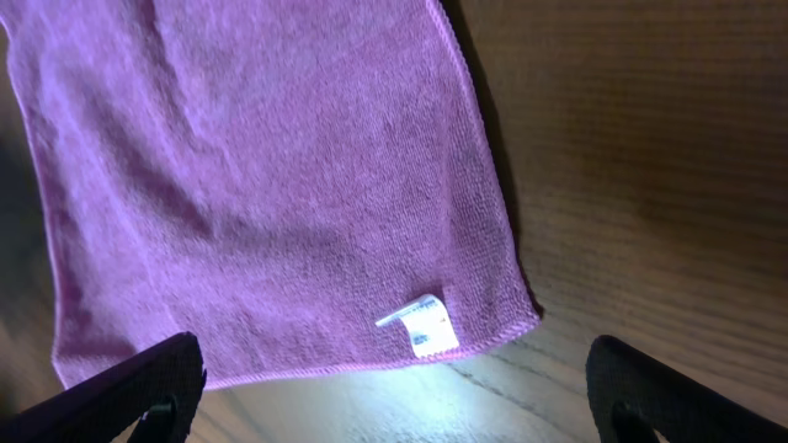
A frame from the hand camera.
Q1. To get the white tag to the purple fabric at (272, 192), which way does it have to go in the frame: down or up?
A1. Up

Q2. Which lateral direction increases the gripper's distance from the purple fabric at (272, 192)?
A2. Right

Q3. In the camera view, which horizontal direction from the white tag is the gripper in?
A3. Left

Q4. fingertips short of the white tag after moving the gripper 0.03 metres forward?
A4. Yes

